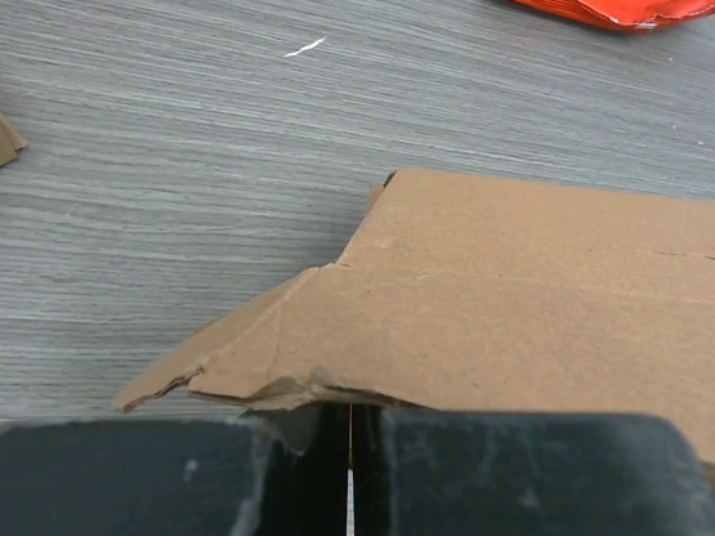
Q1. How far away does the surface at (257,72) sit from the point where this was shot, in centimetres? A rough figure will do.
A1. Approximately 23 centimetres

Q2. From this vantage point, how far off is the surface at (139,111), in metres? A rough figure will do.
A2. Approximately 0.21 metres

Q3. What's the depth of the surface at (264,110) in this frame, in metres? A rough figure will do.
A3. Approximately 0.22 metres

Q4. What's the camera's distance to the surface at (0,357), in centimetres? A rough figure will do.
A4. Approximately 16 centimetres

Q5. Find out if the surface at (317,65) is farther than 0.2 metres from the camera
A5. Yep

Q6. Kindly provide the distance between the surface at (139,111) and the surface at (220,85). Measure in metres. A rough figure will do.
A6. Approximately 0.04 metres

